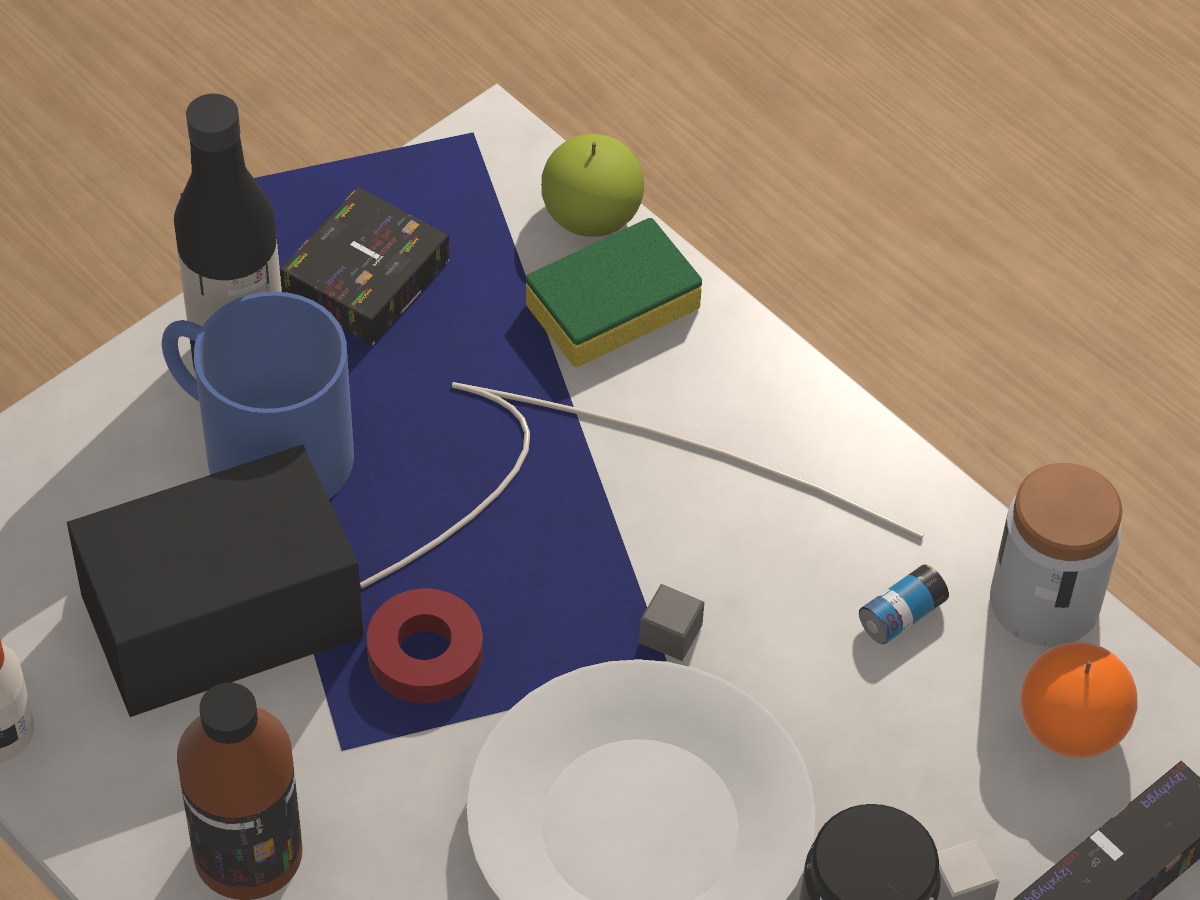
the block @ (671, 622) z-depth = 6 ft
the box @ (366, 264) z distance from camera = 7 ft
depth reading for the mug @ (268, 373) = 6 ft
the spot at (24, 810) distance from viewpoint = 6 ft
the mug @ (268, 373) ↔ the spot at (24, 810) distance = 1 ft
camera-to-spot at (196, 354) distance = 6 ft
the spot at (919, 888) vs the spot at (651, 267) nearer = the spot at (919, 888)
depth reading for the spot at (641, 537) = 6 ft
